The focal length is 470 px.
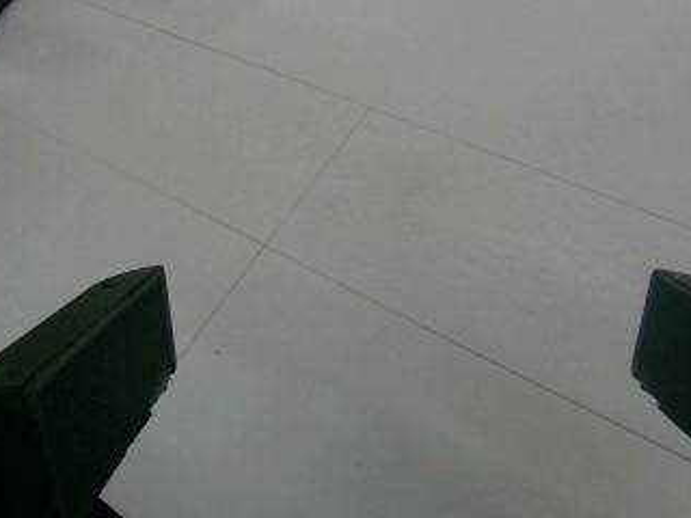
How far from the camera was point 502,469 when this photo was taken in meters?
0.157

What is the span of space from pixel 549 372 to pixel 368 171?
116 millimetres

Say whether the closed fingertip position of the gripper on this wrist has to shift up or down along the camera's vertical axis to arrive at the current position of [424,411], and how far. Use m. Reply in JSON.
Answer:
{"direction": "down", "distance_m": 0.048}

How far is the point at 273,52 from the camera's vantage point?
0.265 m

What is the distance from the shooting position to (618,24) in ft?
0.842

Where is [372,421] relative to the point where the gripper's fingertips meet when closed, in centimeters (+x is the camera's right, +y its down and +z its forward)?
(-0.2, 5.2, 5.6)

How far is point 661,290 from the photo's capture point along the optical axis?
8.1cm

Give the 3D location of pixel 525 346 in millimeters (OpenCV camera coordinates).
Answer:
(68, 33, 176)

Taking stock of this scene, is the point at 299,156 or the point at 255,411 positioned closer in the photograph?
the point at 255,411

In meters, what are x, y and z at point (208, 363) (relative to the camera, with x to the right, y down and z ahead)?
(-0.053, 0.040, 0.182)

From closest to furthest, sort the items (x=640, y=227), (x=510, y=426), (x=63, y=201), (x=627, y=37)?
(x=510, y=426) < (x=640, y=227) < (x=63, y=201) < (x=627, y=37)

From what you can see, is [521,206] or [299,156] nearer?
[521,206]

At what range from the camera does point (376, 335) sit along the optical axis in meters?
0.183

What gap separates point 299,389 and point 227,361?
0.030m

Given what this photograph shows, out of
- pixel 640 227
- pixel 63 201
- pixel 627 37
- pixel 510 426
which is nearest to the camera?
pixel 510 426

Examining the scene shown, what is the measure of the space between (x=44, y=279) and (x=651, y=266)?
25.6 cm

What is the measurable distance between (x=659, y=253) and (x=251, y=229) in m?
0.173

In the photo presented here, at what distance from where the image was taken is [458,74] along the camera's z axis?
0.809ft

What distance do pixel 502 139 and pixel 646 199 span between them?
0.069 m

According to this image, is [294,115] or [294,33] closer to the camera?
[294,115]

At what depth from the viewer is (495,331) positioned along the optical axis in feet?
0.590

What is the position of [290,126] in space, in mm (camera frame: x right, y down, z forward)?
(-28, -67, 238)

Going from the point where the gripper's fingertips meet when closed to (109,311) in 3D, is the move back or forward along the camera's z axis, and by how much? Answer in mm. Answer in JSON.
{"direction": "back", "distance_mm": 40}

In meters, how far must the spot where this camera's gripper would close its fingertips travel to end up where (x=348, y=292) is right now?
0.081

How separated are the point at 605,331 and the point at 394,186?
106 millimetres

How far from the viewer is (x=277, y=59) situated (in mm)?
262

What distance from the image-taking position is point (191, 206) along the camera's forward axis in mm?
218
